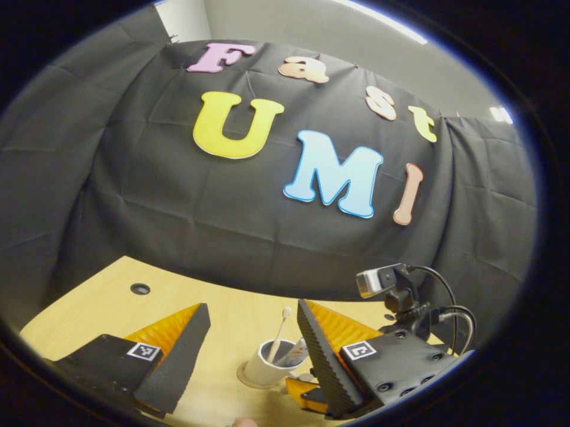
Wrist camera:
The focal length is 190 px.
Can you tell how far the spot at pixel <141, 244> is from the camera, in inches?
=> 25.9 inches.
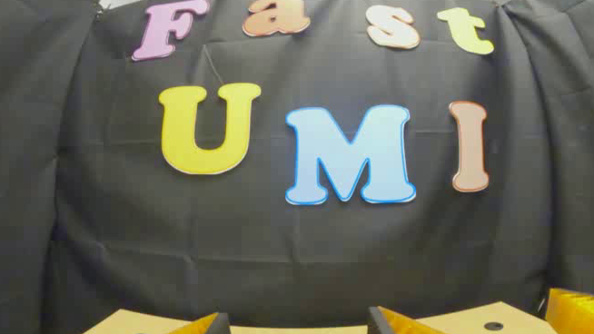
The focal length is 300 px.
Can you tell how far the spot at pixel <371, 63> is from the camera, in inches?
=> 38.9 inches.
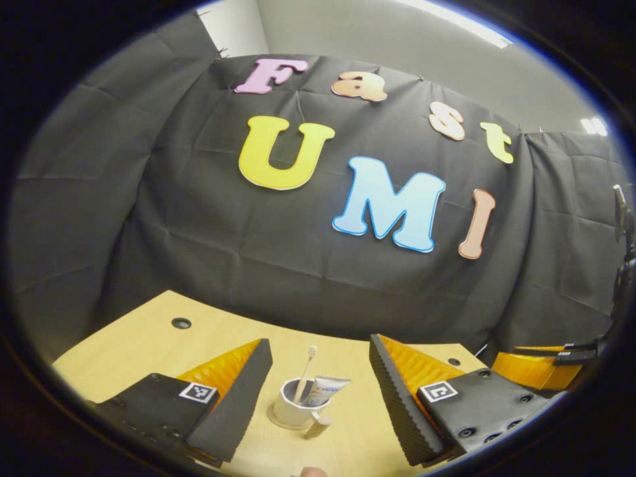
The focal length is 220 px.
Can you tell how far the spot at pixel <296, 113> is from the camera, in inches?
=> 29.5 inches.
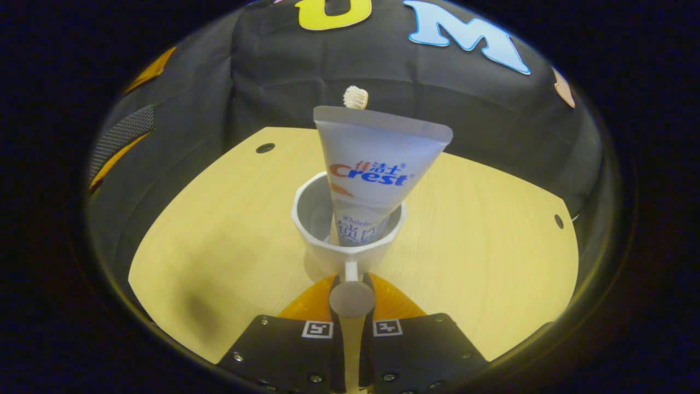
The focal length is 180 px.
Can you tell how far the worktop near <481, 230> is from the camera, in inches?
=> 9.0 inches.
